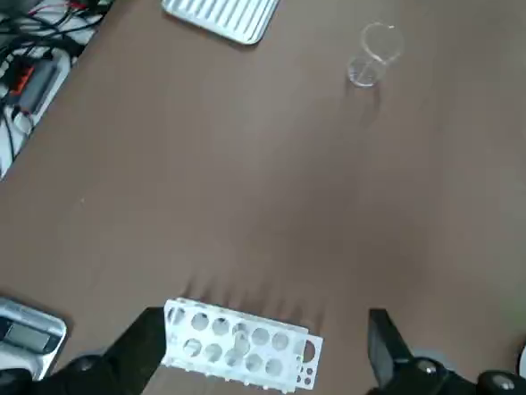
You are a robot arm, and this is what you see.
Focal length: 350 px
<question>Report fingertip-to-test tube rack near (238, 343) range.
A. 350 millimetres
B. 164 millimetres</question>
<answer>A</answer>
